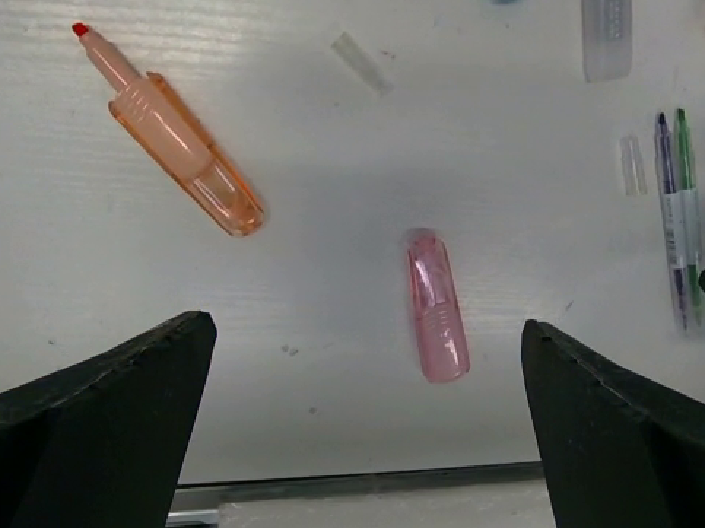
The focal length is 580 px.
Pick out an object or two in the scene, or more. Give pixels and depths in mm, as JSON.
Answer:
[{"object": "orange highlighter", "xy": [175, 134], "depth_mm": 260}, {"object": "pink highlighter", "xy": [438, 305], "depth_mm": 307}]

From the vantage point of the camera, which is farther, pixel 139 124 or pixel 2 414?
pixel 139 124

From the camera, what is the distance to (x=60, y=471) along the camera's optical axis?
0.282ft

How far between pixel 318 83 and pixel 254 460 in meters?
0.21

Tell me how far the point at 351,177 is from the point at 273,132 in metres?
0.04

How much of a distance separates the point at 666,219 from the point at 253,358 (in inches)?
9.82

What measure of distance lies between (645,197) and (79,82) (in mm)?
298

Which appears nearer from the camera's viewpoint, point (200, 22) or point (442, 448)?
point (200, 22)

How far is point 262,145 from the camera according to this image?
0.911 feet

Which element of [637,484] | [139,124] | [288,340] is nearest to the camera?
[637,484]

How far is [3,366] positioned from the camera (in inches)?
11.51

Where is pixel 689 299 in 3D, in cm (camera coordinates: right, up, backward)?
(21.1, -2.2, -34.4)

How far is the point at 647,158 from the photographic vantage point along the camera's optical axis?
311mm

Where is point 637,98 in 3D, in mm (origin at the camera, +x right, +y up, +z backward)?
(154, 90, -299)

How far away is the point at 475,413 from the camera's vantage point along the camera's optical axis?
0.35 meters

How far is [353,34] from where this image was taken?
0.27 metres

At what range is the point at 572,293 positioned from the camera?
332 millimetres

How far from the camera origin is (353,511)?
1.145ft
